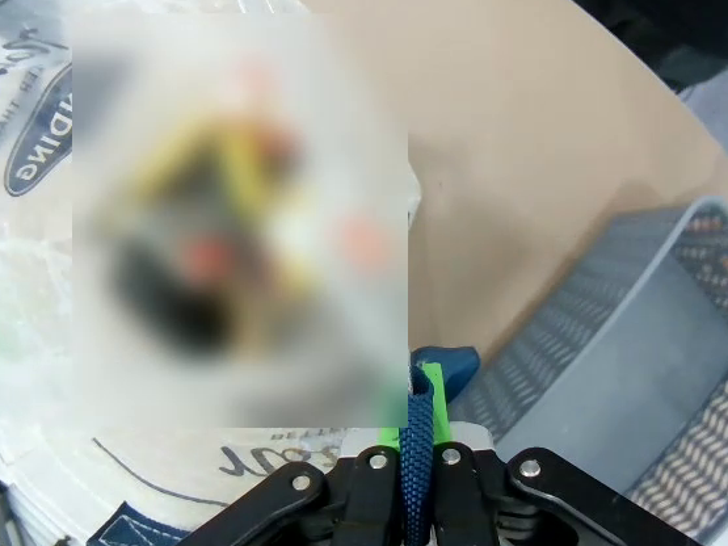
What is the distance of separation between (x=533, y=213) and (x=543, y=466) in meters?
0.311

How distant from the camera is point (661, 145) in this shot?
0.367m

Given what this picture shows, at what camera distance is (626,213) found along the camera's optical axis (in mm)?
371

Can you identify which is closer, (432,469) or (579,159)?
(432,469)

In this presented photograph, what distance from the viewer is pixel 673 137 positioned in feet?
1.202

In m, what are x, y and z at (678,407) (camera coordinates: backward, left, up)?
(-0.351, -0.283, -0.119)

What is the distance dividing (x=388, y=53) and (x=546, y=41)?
0.141 metres

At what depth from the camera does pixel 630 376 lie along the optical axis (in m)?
0.353

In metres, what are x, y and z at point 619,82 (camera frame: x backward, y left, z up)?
(-0.366, -0.230, 0.175)

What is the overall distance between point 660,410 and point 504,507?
354mm

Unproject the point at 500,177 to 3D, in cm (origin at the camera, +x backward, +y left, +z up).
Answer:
(-37.3, -11.1, 7.8)

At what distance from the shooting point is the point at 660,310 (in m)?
0.350

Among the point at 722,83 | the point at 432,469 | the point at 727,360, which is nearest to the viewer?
the point at 432,469

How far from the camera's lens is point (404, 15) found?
368mm

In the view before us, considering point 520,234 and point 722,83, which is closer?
point 520,234

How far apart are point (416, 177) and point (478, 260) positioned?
83mm

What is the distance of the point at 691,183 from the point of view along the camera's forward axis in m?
0.368

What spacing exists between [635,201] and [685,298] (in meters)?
0.097

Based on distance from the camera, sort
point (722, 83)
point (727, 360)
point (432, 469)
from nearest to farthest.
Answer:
1. point (432, 469)
2. point (727, 360)
3. point (722, 83)

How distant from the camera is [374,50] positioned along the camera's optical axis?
0.370 m

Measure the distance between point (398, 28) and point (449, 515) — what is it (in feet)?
1.258

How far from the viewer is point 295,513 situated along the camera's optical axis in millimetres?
89
